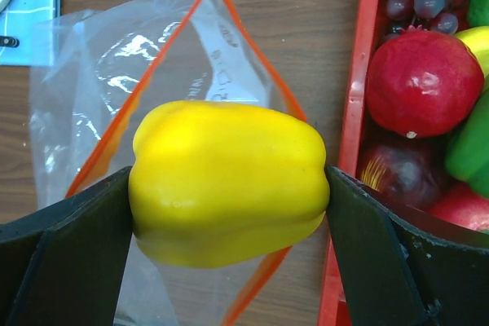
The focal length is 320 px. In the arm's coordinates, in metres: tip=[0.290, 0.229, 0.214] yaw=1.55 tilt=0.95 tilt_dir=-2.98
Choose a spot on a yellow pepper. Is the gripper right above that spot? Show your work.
Yellow pepper: at (228, 171)
Going straight down, the gripper lands at: (231, 174)
Error right in the picture ≈ 0.008 m
Error up in the picture ≈ 0.003 m
Picture right, in the arm's axes = (cos(yaw), sin(yaw)) = (cos(1.55), sin(1.55)) = (0.021, 1.000)
Picture up, in the arm's axes = (-sin(yaw), cos(yaw)) = (-1.000, 0.021)
Move = error right * picture right + error up * picture up = 0.008 * (0.021, 1.000) + 0.003 * (-1.000, 0.021) = (-0.003, 0.008) m
Goal = tip + move = (0.290, 0.229) + (-0.003, 0.008) = (0.287, 0.237) m
Distance to move = sqrt((-0.003)^2 + 0.008^2) = 0.009 m
Lined up (within 0.02 m)? 0.009 < 0.02, so yes
